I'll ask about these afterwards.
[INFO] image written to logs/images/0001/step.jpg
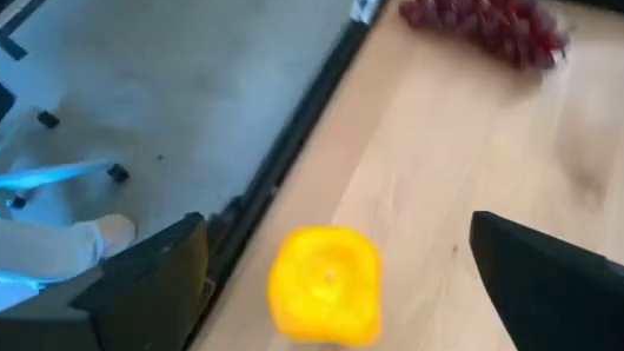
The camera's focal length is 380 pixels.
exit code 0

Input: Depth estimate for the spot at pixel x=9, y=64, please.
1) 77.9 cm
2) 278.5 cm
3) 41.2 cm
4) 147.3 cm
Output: 4)
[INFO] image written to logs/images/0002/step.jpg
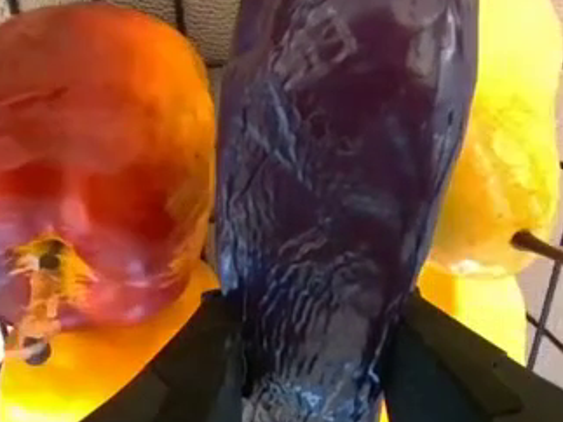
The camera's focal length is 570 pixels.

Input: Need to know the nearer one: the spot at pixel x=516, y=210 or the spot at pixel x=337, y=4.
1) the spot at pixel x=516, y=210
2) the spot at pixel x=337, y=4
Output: 2)
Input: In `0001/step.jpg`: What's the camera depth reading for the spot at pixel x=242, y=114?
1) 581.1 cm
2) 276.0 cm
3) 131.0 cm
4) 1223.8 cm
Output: 3)
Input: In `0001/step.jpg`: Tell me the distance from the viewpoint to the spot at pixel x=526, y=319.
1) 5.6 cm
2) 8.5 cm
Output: 2)
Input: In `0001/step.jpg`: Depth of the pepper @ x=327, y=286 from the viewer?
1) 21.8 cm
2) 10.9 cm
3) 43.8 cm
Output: 1)
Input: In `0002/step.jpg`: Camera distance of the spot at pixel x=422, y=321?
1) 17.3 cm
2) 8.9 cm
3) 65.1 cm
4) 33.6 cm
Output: 2)
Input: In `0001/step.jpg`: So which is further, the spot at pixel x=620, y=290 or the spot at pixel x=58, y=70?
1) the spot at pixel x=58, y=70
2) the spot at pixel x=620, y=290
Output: 1)
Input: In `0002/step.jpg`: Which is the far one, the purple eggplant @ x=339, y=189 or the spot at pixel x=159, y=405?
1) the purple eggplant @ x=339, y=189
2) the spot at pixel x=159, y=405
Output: 1)
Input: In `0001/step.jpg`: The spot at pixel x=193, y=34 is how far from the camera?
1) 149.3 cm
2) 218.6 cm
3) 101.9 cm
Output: 1)
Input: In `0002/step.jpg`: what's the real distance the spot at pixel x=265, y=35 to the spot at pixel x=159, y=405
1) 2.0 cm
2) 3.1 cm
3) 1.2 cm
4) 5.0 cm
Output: 4)
